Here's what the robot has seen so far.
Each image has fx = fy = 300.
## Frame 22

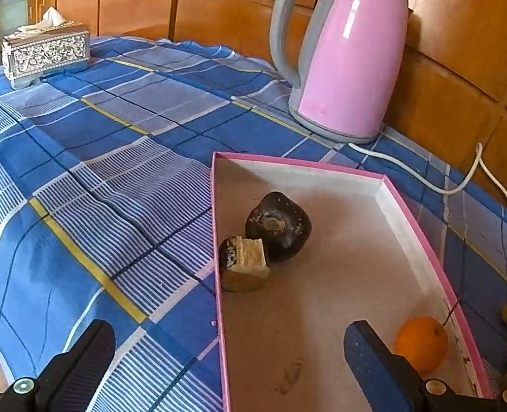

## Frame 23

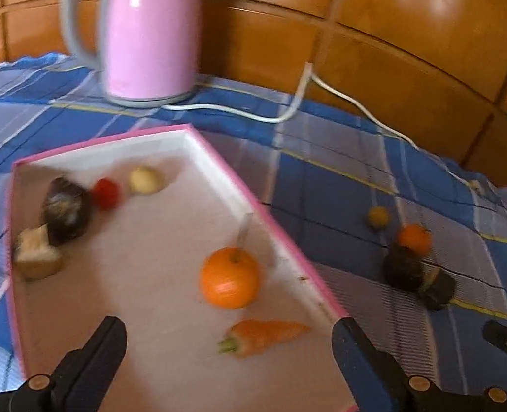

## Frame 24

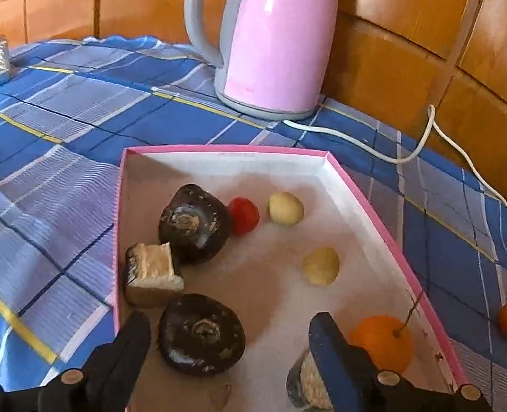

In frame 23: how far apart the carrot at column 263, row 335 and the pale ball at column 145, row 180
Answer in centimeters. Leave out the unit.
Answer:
16.4
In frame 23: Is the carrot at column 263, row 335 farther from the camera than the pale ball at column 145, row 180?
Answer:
No
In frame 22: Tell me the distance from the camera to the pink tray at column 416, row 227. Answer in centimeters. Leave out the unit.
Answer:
25.6
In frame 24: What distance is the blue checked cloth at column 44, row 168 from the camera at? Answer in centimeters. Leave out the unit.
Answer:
23.5
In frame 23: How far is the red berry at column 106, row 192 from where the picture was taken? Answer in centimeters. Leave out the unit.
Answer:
22.8
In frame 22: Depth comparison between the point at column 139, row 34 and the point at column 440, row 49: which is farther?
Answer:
point at column 139, row 34
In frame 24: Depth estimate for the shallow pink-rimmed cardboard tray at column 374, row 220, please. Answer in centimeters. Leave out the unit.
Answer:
22.6
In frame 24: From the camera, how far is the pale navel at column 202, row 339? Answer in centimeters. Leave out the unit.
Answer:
13.3
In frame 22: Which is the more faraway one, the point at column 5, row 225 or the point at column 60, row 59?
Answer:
point at column 60, row 59
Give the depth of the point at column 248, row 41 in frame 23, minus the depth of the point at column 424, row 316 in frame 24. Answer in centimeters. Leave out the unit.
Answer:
32.2
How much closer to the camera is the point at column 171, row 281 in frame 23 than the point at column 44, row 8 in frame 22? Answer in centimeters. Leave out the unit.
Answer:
117.0
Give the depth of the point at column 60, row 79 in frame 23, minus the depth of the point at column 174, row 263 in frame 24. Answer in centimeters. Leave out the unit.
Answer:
28.7
